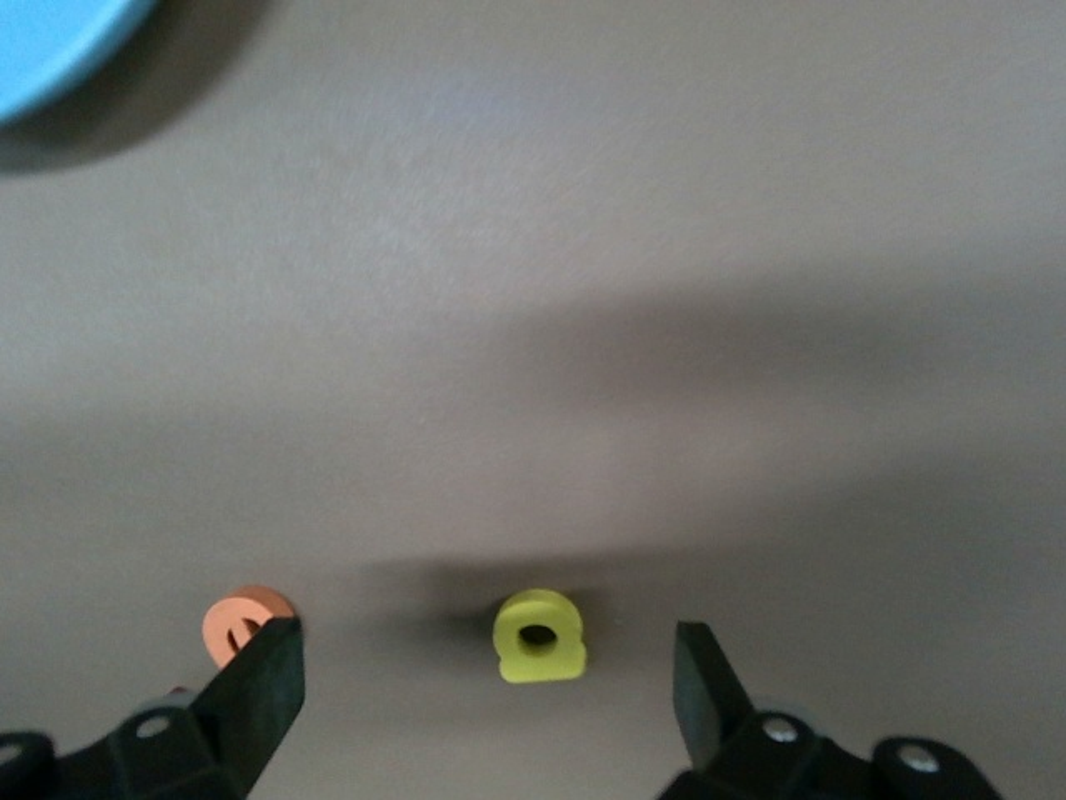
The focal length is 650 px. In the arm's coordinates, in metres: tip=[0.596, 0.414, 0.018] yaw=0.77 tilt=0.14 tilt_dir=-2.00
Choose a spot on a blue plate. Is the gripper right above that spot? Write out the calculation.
Blue plate: at (50, 44)
Going straight down, the gripper lands at: (503, 613)
Error right in the image ~ -0.104 m
Error up in the image ~ 0.147 m
Image right, in the arm's axes = (cos(yaw), sin(yaw)) = (cos(0.77), sin(0.77)) = (0.718, 0.696)
Image up, in the arm's axes = (-sin(yaw), cos(yaw)) = (-0.696, 0.718)
Move = error right * image right + error up * image up = -0.104 * (0.718, 0.696) + 0.147 * (-0.696, 0.718) = (-0.177, 0.033) m
New position = tip + move = (0.596, 0.414) + (-0.177, 0.033) = (0.419, 0.447) m
Length of the move = sqrt((-0.177)**2 + 0.033**2) = 0.180 m
Lined up (within 0.02 m)? 0.180 >= 0.02, so no
